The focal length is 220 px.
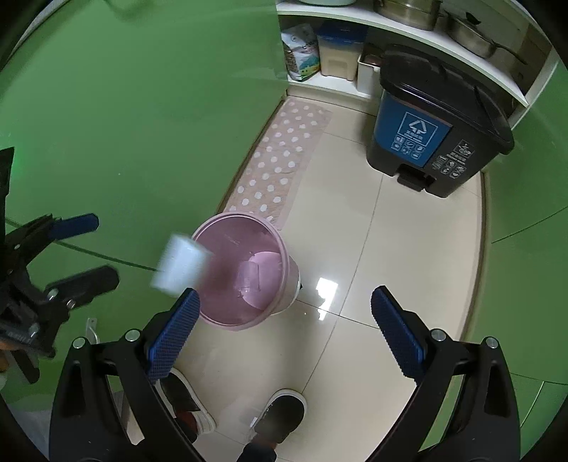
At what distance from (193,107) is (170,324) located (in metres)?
0.461

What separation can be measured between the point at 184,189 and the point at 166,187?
0.064 metres

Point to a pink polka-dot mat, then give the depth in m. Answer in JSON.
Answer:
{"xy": [280, 160], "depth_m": 0.748}

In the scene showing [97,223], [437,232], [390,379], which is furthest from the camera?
[437,232]

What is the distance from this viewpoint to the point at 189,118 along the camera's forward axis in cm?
39.5

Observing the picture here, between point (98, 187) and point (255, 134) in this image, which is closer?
point (98, 187)

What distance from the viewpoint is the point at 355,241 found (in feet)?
2.097

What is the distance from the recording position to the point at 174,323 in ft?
0.266

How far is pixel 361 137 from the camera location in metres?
0.744

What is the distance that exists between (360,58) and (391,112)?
0.345 m

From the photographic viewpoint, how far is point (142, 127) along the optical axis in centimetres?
29.3

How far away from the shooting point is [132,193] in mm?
332

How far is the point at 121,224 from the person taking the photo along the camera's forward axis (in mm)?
325

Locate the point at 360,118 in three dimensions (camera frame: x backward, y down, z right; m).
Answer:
(-0.770, -0.455, 0.313)

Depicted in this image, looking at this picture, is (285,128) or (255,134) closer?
(255,134)

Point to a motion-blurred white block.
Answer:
(182, 265)

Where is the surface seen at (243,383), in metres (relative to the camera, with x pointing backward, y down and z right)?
(-0.549, 0.477, -0.127)

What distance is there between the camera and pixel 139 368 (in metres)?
0.050

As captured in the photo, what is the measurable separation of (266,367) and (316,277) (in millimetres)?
316
